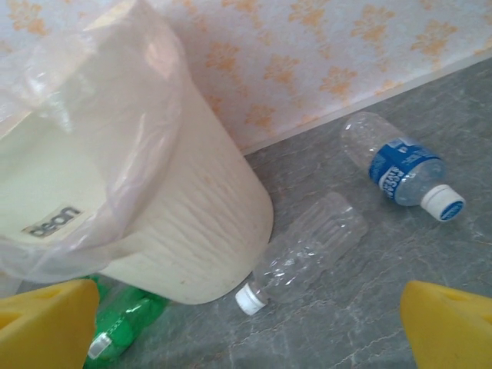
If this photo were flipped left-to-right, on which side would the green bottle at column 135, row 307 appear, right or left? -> right
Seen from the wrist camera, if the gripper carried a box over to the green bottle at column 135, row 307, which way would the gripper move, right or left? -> left
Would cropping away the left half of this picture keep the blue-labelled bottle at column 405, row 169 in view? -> yes
